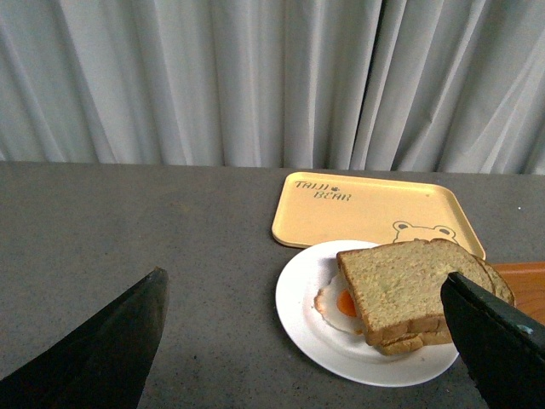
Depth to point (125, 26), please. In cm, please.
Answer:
Somewhere near 58.8 centimetres.
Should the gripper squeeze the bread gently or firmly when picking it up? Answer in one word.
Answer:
Gently
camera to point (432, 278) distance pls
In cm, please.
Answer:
35.6 centimetres from the camera.
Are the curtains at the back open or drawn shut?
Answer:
Drawn shut
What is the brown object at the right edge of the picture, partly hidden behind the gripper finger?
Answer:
It is a flat, reddish-brown object that looks like wood, perhaps a board or tray.
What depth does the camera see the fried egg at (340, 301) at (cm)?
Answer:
Roughly 38.8 centimetres from the viewpoint.
